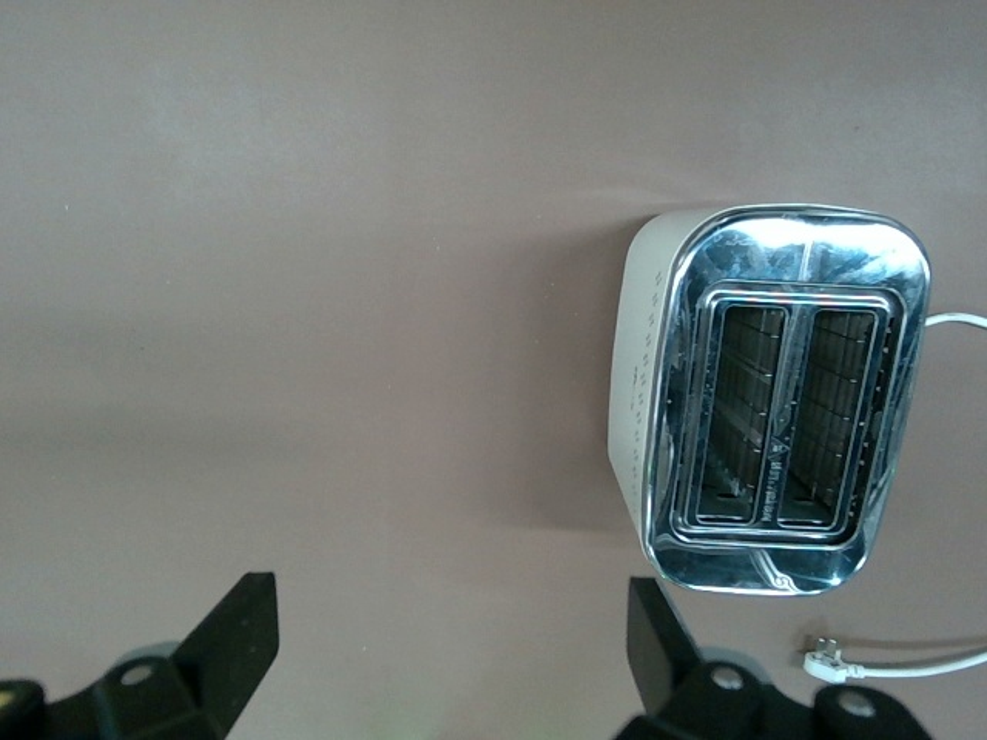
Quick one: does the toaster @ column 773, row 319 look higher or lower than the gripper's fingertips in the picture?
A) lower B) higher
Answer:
B)
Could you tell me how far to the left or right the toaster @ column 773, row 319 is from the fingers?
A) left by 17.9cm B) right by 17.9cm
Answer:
B)
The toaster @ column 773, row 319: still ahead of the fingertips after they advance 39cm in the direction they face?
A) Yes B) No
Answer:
B)
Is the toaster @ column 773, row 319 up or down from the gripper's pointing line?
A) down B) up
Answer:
B)
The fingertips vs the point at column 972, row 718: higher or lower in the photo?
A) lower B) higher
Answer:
B)
